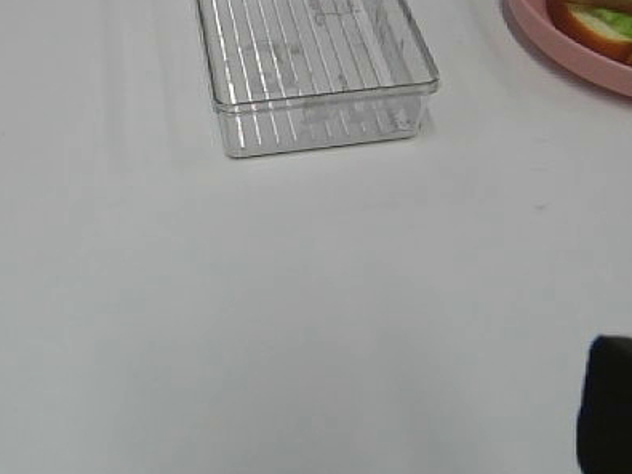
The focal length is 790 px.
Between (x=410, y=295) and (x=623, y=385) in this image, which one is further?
(x=410, y=295)

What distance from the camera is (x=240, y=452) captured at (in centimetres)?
36.6

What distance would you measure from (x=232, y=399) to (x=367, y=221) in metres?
0.13

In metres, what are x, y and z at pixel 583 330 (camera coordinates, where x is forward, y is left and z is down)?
(0.417, -0.136, 0.047)

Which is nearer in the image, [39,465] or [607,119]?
[39,465]

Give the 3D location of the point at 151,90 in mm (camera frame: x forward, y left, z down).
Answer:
(507, 108, -96)

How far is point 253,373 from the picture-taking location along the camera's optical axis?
1.279 ft

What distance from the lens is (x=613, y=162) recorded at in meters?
0.49

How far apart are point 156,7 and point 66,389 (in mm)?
300

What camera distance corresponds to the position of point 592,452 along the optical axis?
12.3 cm

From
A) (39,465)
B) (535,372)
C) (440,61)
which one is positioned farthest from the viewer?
(440,61)

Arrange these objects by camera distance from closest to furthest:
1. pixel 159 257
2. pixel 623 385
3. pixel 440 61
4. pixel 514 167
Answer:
pixel 623 385 → pixel 159 257 → pixel 514 167 → pixel 440 61

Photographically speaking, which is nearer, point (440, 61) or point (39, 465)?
point (39, 465)

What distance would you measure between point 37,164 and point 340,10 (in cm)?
24.5

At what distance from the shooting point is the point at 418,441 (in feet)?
1.23

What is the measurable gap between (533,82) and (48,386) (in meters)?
0.36

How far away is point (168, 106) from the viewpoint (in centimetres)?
49.9

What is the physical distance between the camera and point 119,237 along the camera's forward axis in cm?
43.5

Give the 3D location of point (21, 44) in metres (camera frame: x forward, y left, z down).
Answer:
(0.527, 0.202, -0.132)

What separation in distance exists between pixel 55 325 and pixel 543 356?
24.6 centimetres

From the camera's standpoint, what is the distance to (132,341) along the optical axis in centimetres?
39.6

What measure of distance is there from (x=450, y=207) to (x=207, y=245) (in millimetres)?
142

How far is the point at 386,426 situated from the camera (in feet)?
1.24
